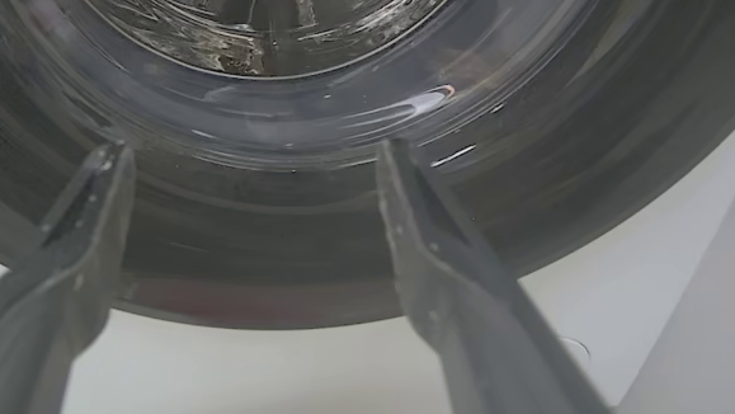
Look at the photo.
how far between the spot at (x=259, y=219) and the door @ (x=249, y=149)
Use mm.

39mm.

How far does the door @ (x=249, y=149) lie from the point of view of this shot (mm)?

346mm.

Which sits closer to the camera, the spot at (x=673, y=285) or the spot at (x=630, y=191), in this frame?

The spot at (x=630, y=191).

What's the depth to the spot at (x=707, y=231) (mm)?

478mm.

